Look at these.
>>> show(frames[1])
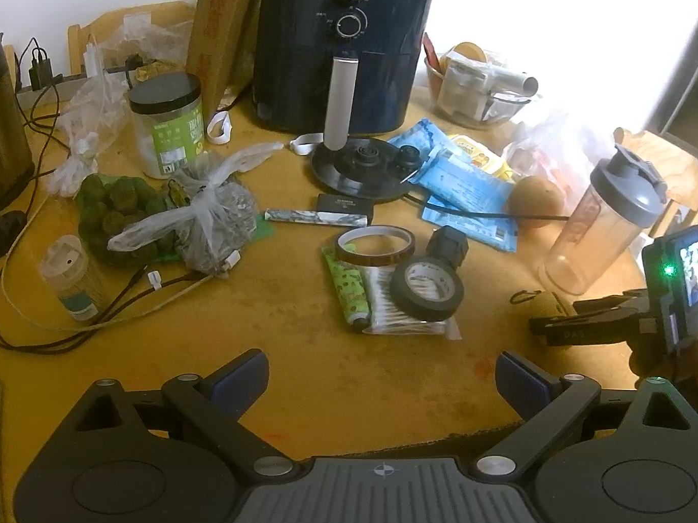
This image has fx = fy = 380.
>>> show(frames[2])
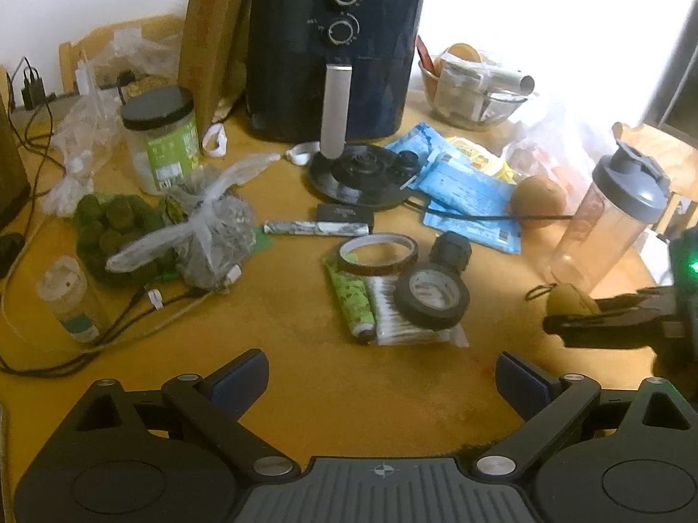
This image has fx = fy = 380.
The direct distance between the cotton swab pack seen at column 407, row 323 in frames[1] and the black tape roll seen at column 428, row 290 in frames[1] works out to 3.5cm.
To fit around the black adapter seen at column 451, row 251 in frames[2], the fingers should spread 3.5cm.
